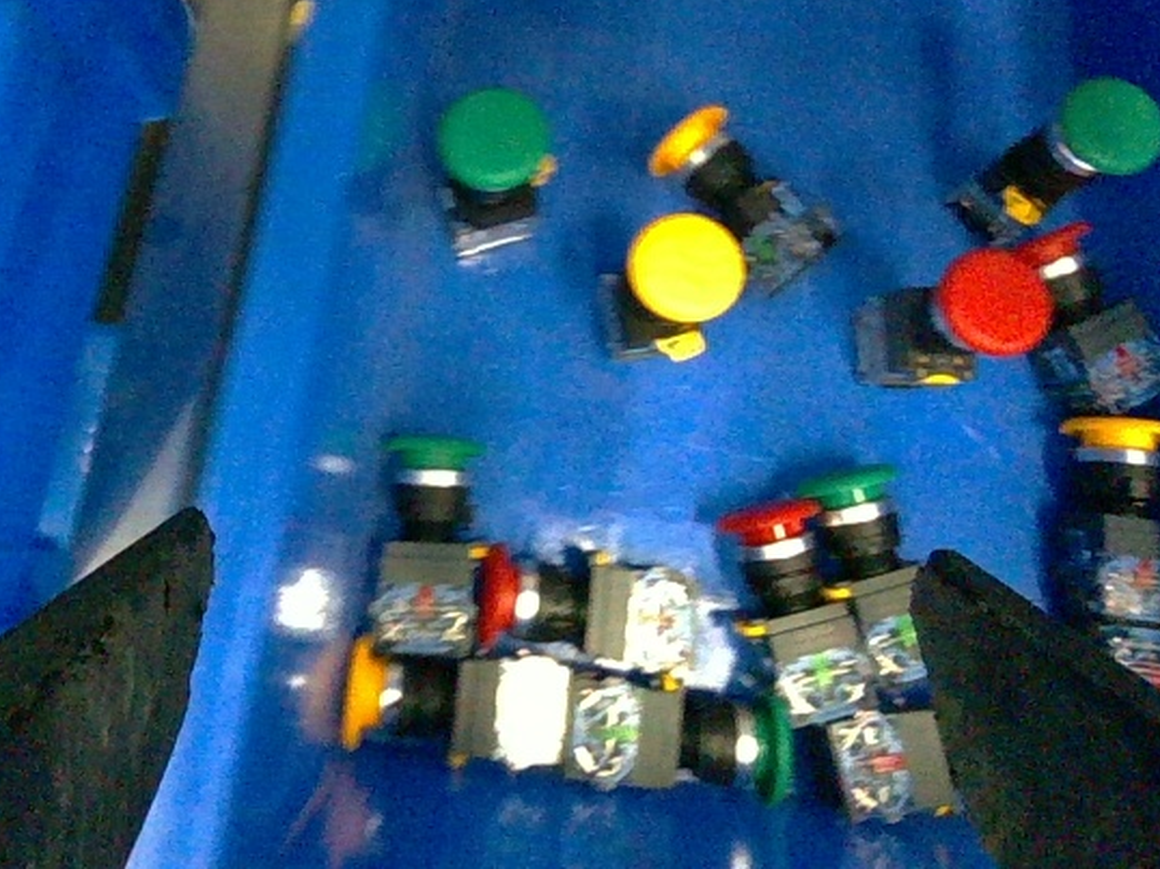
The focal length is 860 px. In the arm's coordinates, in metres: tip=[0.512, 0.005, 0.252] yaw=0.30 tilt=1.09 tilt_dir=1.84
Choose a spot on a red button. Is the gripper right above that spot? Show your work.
Red button: at (499, 576)
Where the gripper would land: (457, 774)
Gap right in the image ≈ 0.011 m
Gap up in the image ≈ 0.058 m
Image right, in the arm's axes = (cos(yaw), sin(yaw)) = (cos(0.30), sin(0.30)) = (0.955, 0.296)
Image up, in the arm's axes = (-sin(yaw), cos(yaw)) = (-0.296, 0.955)
Move = gap right × image right + gap up × image up = 0.011 × (0.955, 0.296) + 0.058 × (-0.296, 0.955) = (-0.007, 0.059) m
Target = tip + move = (0.512, 0.005) + (-0.007, 0.059) = (0.505, 0.064) m
Distance to move = √((-0.007)² + 0.059²) = 0.059 m
Lined up (within 0.02 m)? 0.059 ≥ 0.02, so no
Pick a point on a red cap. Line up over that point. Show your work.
Red cap: at (992, 298)
Where the gripper would land: (457, 774)
Gap right in the image ≈ 0.168 m
Gap up in the image ≈ 0.135 m
Image right, in the arm's axes = (cos(yaw), sin(yaw)) = (cos(0.30), sin(0.30)) = (0.955, 0.296)
Image up, in the arm's axes = (-sin(yaw), cos(yaw)) = (-0.296, 0.955)
Move = gap right × image right + gap up × image up = 0.168 × (0.955, 0.296) + 0.135 × (-0.296, 0.955) = (0.120, 0.179) m
Target = tip + move = (0.512, 0.005) + (0.120, 0.179) = (0.632, 0.184) m
Distance to move = √(0.120² + 0.179²) = 0.216 m
Lined up before moving (within 0.02 m)? 0.216 ≥ 0.02, so no
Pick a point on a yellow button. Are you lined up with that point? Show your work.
Yellow button: at (686, 266)
Where the gripper would land: (457, 774)
Gap right in the image ≈ 0.066 m
Gap up in the image ≈ 0.142 m
Image right, in the arm's axes = (cos(yaw), sin(yaw)) = (cos(0.30), sin(0.30)) = (0.955, 0.296)
Image up, in the arm's axes = (-sin(yaw), cos(yaw)) = (-0.296, 0.955)
Move = gap right × image right + gap up × image up = 0.066 × (0.955, 0.296) + 0.142 × (-0.296, 0.955) = (0.021, 0.155) m
Target = tip + move = (0.512, 0.005) + (0.021, 0.155) = (0.533, 0.160) m
Distance to move = √(0.021² + 0.155²) = 0.156 m
Lined up (within 0.02 m)? 0.156 ≥ 0.02, so no
